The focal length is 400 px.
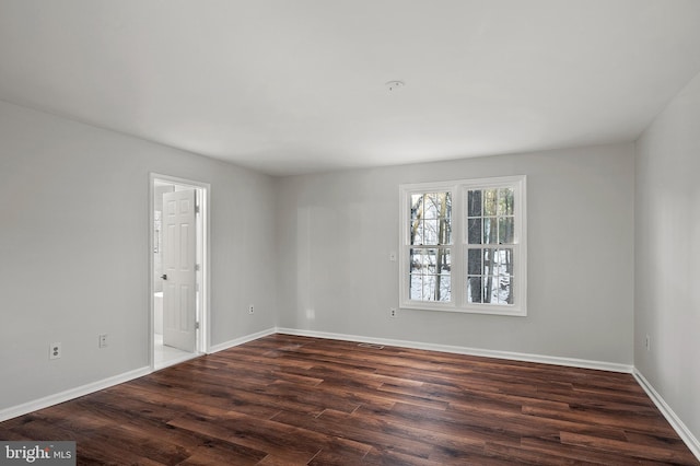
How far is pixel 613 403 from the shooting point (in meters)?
3.41

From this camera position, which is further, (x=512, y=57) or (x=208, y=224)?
(x=208, y=224)

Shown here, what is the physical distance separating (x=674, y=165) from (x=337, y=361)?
3.65m

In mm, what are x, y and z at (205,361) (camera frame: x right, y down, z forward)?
(-1679, 1489, 4645)

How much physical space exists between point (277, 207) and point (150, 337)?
2739 millimetres

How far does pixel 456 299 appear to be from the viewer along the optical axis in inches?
198

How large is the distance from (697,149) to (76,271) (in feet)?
15.9

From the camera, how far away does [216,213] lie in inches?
202

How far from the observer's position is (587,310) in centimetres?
444

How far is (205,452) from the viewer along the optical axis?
261 cm

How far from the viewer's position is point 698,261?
261 centimetres

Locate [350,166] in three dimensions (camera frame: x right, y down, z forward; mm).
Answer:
(8, -919, 5570)

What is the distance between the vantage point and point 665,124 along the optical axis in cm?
322

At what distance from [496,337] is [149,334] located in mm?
3906

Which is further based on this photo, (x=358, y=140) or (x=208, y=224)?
(x=208, y=224)

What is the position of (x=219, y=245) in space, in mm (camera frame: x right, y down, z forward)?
(-1687, 162, 5176)

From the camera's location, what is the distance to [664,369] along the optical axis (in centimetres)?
325

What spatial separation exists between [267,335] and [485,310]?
123 inches

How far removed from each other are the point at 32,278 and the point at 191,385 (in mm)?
1634

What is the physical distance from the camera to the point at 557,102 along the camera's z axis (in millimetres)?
3084

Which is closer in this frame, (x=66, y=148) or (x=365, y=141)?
(x=66, y=148)

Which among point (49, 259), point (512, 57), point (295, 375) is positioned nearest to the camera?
point (512, 57)

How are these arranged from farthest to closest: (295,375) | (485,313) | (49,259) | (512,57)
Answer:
(485,313)
(295,375)
(49,259)
(512,57)
